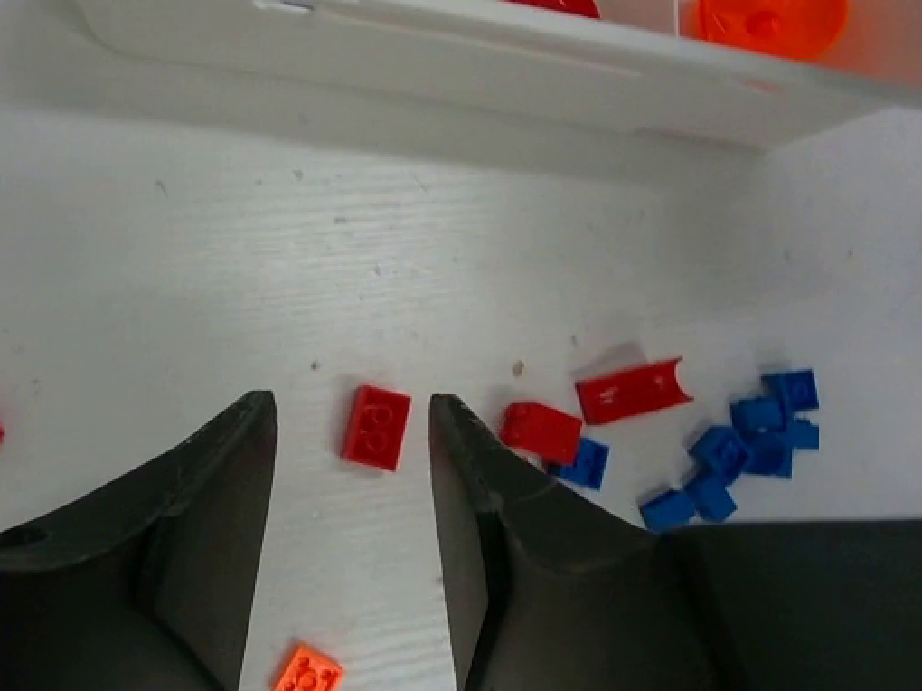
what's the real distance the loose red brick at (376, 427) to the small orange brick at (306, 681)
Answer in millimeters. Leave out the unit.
77
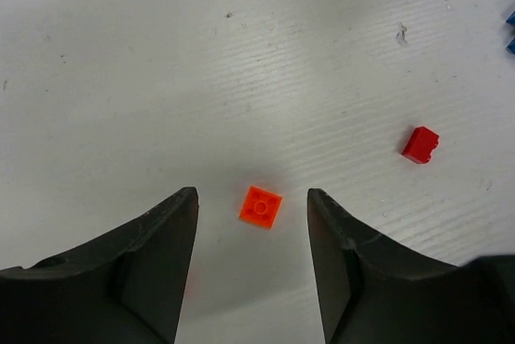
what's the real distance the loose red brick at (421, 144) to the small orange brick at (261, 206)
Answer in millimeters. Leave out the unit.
82
